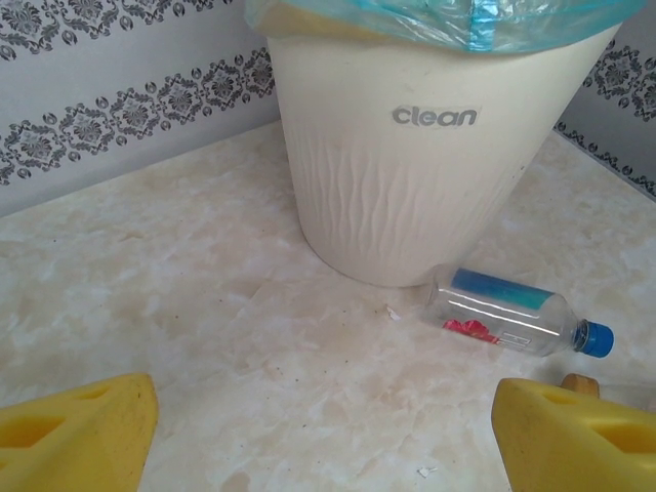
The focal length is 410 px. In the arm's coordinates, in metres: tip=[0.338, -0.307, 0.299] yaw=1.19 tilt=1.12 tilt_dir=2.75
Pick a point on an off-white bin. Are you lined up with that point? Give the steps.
Off-white bin: pixel (413, 138)
Spot straight below the gripper: below the image
Gap right in the image ≈ 0.058 m
Gap up in the image ≈ 0.183 m
Image right, in the arm's axes = (cos(yaw), sin(yaw)) = (cos(1.19), sin(1.19)) = (0.372, 0.928)
Image up, in the arm's axes = (-sin(yaw), cos(yaw)) = (-0.928, 0.372)
Move = gap right × image right + gap up × image up = 0.058 × (0.372, 0.928) + 0.183 × (-0.928, 0.372) = (-0.148, 0.122) m
New position = tip + move = (0.338, -0.307) + (-0.148, 0.122) = (0.190, -0.185) m
Length of the move = √((-0.148)² + 0.122²) = 0.192 m
Lined up (within 0.02 m)? 0.192 ≥ 0.02, so no
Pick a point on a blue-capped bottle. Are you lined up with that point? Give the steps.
Blue-capped bottle: pixel (504, 313)
Spot straight below the gripper: below the image
Gap right in the image ≈ 0.170 m
Gap up in the image ≈ 0.150 m
Image right, in the arm's axes = (cos(yaw), sin(yaw)) = (cos(1.19), sin(1.19)) = (0.372, 0.928)
Image up, in the arm's axes = (-sin(yaw), cos(yaw)) = (-0.928, 0.372)
Move = gap right × image right + gap up × image up = 0.170 × (0.372, 0.928) + 0.150 × (-0.928, 0.372) = (-0.076, 0.214) m
New position = tip + move = (0.338, -0.307) + (-0.076, 0.214) = (0.262, -0.093) m
Length of the move = √((-0.076)² + 0.214²) = 0.227 m
Lined up (within 0.02 m)? 0.227 ≥ 0.02, so no
